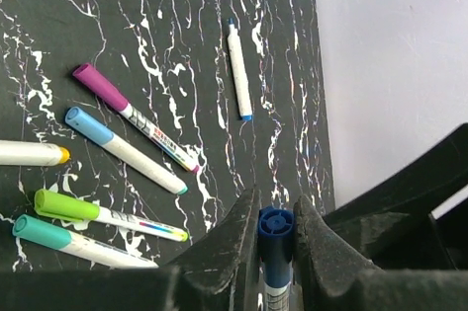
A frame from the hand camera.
To slide the green cap at (49, 203) away from the centre of the photo, which side of it should you push on, left or right?
Right
Trimming the image from the top edge downward, which of the blue cap at (76, 117) or the green cap at (49, 203) stays visible longer?
The green cap
If pixel rows were numbered from the bottom of the photo upward, which of the green cap at (49, 203) or the blue cap at (76, 117) would sit on a lower-numbered row?
The green cap
